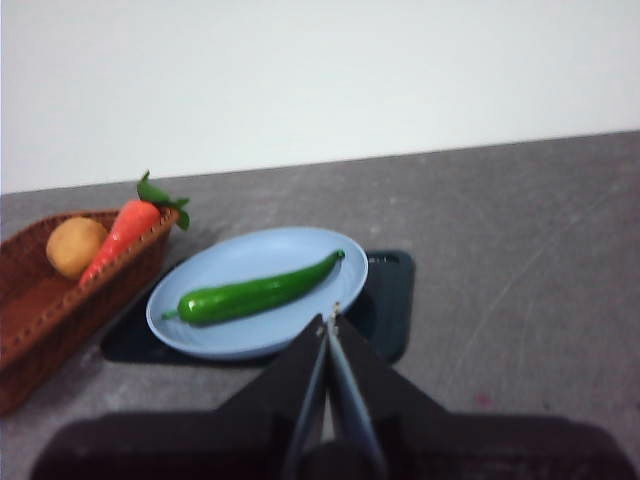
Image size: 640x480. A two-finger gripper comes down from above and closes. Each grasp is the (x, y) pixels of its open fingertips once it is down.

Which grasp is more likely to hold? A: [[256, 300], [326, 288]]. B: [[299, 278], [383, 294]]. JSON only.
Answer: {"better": "B", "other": "too_narrow"}

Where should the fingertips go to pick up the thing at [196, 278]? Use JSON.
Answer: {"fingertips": [[271, 336], [292, 378]]}

